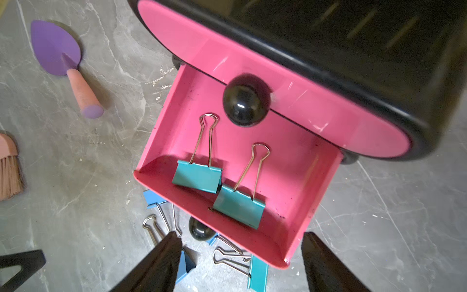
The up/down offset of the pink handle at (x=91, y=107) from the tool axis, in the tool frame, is 27 millimetres up.
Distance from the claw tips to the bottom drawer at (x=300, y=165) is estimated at 109 millimetres.
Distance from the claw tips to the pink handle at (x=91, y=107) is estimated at 286 millimetres.
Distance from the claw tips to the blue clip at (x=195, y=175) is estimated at 96 millimetres.
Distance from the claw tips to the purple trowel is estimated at 439 millimetres.
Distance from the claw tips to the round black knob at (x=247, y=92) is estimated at 79 millimetres.
